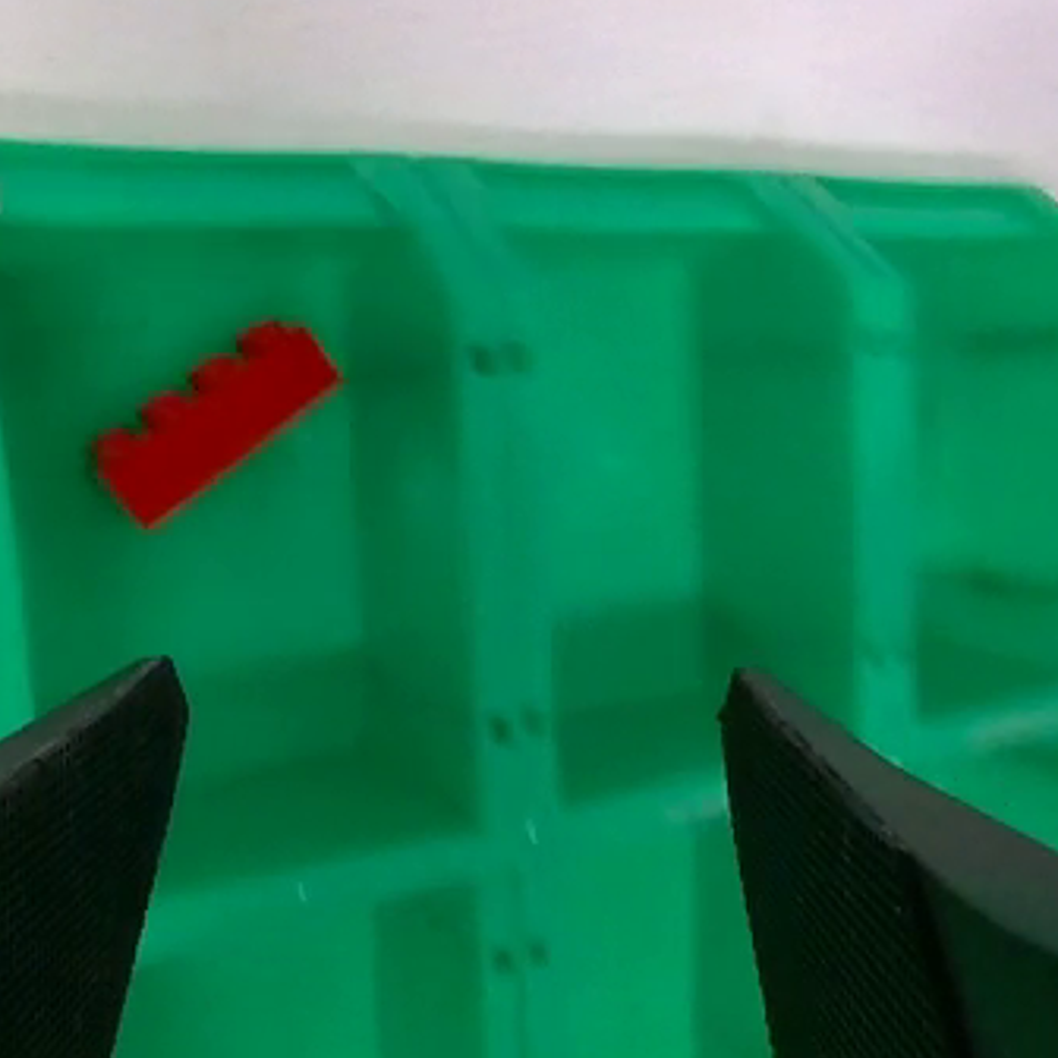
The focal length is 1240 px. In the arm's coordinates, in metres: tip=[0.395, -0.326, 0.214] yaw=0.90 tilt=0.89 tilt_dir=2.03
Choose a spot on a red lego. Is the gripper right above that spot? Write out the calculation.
Red lego: pixel (244, 395)
Spot straight below the gripper: (127, 530)
Offset right in the picture ≈ 0.023 m
Offset up in the picture ≈ 0.035 m
Picture right, in the arm's axes = (cos(yaw), sin(yaw)) = (cos(0.90), sin(0.90)) = (0.622, 0.783)
Picture up, in the arm's axes = (-sin(yaw), cos(yaw)) = (-0.783, 0.622)
Move = offset right × picture right + offset up × picture up = 0.023 × (0.622, 0.783) + 0.035 × (-0.783, 0.622) = (-0.013, 0.040) m
Goal = tip + move = (0.395, -0.326) + (-0.013, 0.040) = (0.382, -0.286) m
Distance to move = √((-0.013)² + 0.040²) = 0.042 m
Lined up (within 0.02 m)? 0.042 ≥ 0.02, so no
